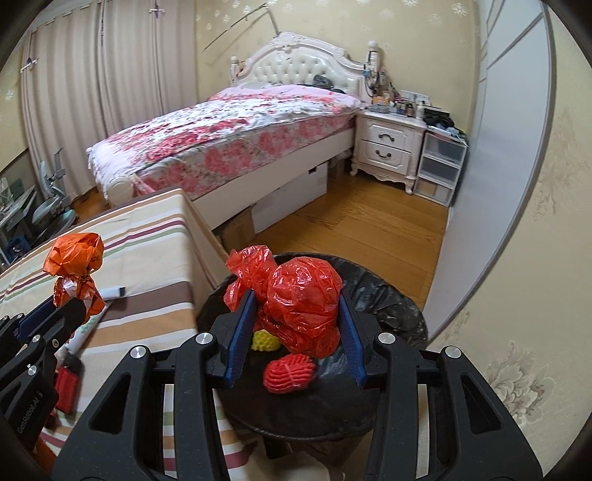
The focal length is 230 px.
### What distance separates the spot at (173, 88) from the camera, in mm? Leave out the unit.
2249

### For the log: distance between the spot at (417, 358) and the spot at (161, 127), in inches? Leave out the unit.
56.3

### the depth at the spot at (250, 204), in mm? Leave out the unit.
1083

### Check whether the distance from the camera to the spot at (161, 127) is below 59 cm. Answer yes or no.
no

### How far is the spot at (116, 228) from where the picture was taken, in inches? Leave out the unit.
12.2

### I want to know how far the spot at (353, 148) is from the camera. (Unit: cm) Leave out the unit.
172.4

